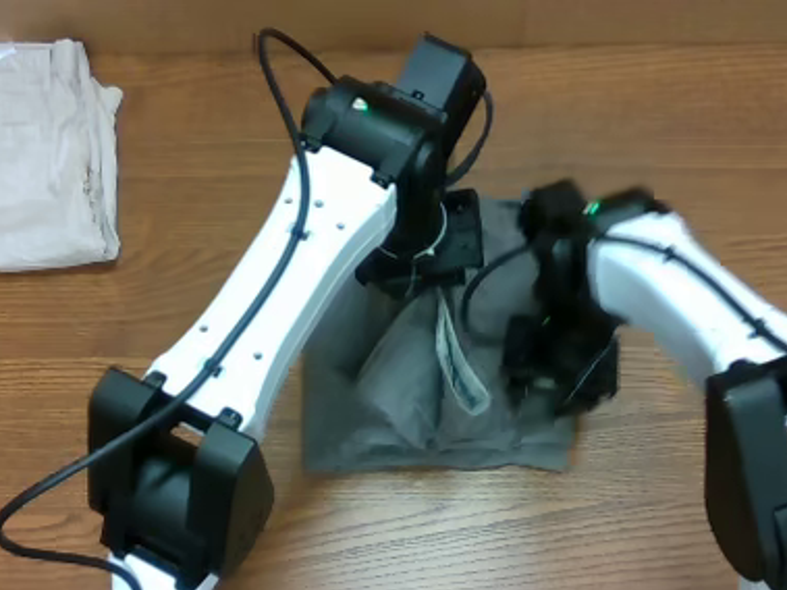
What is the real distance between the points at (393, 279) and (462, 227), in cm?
6.6
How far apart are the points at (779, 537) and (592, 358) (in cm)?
30.3
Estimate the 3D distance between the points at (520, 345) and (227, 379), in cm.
38.5
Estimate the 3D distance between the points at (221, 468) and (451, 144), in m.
0.30
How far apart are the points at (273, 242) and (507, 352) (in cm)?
33.9
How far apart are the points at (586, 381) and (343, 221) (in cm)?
35.3
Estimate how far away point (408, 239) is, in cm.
69.0
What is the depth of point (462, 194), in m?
0.74
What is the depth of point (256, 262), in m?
0.53
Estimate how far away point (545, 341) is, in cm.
79.7
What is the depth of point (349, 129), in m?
0.56
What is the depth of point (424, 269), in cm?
73.0
